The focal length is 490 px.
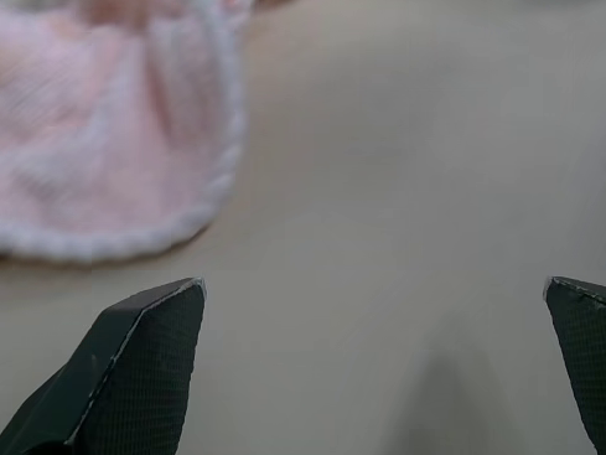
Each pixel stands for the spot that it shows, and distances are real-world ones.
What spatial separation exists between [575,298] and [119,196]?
0.130m

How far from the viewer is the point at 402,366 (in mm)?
112

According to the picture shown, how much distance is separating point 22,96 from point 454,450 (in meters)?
0.172

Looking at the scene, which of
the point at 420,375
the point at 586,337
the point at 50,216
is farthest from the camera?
the point at 50,216

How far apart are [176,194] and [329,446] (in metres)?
0.089

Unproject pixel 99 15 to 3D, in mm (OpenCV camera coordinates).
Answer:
(-79, -83, 199)

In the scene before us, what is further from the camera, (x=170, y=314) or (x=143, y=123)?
(x=143, y=123)

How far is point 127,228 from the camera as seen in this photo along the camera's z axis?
149 mm

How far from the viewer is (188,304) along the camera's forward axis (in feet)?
0.303

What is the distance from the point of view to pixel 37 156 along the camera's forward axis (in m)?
0.157

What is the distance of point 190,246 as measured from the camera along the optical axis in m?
0.142

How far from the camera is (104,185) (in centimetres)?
16.0

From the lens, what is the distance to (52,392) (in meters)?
0.062

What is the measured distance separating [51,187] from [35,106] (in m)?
0.035

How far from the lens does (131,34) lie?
184 millimetres

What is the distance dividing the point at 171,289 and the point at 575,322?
7.4 cm

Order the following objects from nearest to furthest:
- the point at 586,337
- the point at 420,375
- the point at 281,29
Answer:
the point at 586,337, the point at 420,375, the point at 281,29

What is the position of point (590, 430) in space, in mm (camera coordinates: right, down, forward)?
(49, 35, 79)

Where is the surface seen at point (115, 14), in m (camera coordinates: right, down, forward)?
(-0.070, -0.081, 0.191)

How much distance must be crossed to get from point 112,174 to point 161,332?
9.7cm

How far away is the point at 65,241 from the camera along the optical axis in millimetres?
146

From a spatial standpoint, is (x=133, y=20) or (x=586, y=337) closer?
(x=586, y=337)

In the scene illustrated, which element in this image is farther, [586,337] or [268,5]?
[268,5]
